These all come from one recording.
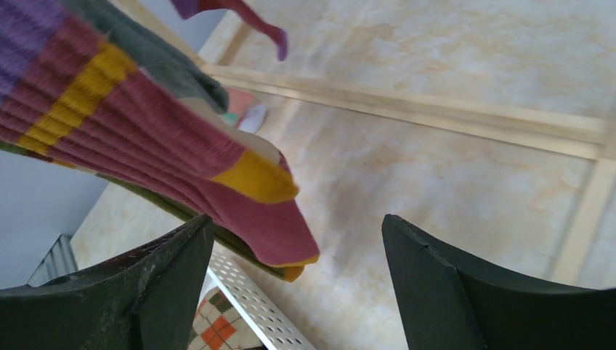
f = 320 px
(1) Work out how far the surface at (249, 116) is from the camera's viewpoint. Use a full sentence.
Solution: The range from the camera to the surface at (249, 116) is 49.1 centimetres.
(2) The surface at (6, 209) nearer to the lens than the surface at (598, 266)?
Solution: no
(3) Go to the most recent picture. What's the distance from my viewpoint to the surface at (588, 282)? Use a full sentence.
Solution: The surface at (588, 282) lies at roughly 22.8 centimetres from the camera.
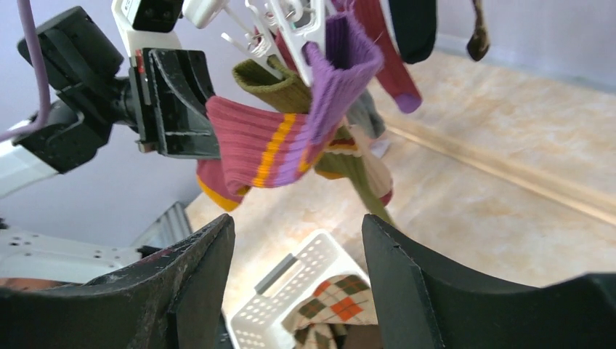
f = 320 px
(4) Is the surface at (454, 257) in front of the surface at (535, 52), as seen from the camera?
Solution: yes
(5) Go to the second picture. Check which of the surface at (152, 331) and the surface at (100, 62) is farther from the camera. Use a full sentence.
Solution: Out of the surface at (152, 331) and the surface at (100, 62), the one further from the camera is the surface at (100, 62).
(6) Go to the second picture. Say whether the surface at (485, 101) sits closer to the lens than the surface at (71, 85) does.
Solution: no
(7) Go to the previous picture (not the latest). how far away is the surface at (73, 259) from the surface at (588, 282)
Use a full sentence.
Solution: The vector from the surface at (588, 282) to the surface at (73, 259) has a length of 82.6 centimetres.
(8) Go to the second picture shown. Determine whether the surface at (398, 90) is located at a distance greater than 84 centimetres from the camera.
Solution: no
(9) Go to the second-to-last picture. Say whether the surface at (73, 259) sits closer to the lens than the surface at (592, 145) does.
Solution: no
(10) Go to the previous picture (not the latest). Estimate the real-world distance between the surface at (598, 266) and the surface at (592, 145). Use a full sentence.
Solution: Measured point to point, the surface at (598, 266) and the surface at (592, 145) are 9.3 centimetres apart.
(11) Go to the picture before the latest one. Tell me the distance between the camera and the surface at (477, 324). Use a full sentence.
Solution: The distance from the camera to the surface at (477, 324) is 7.0 centimetres.
